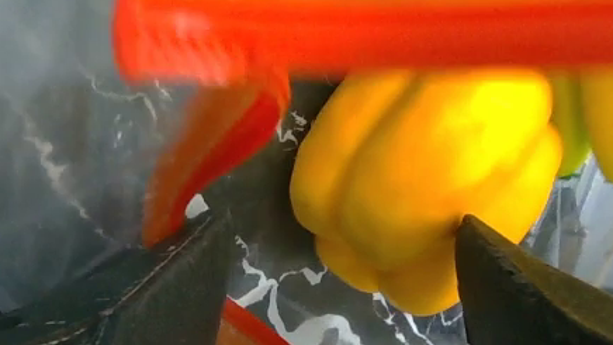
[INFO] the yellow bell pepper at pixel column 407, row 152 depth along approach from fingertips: 11 mm.
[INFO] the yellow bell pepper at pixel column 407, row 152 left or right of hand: Right.
